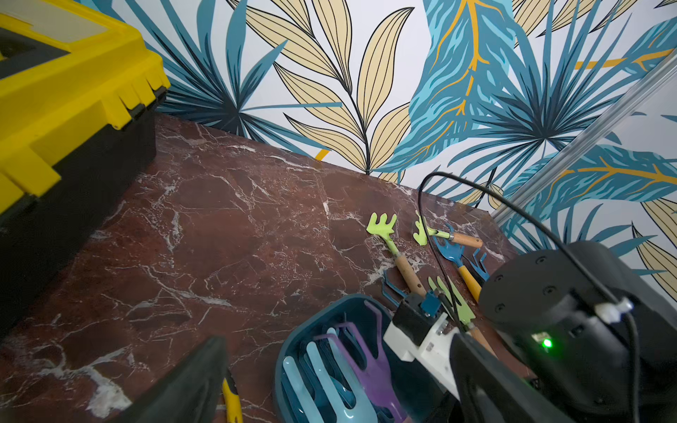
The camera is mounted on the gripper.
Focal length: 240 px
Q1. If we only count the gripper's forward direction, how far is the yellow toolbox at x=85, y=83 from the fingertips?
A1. 0.181m from the fingertips.

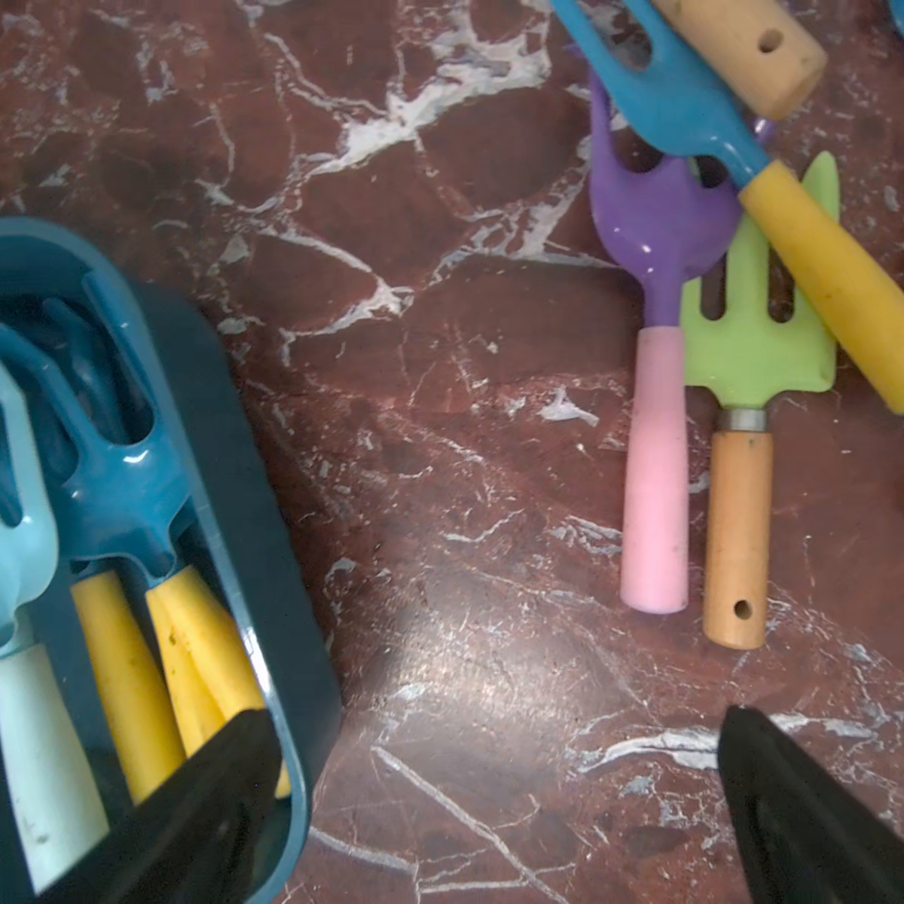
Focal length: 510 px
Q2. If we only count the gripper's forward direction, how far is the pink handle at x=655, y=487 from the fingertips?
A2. 0.107m from the fingertips.

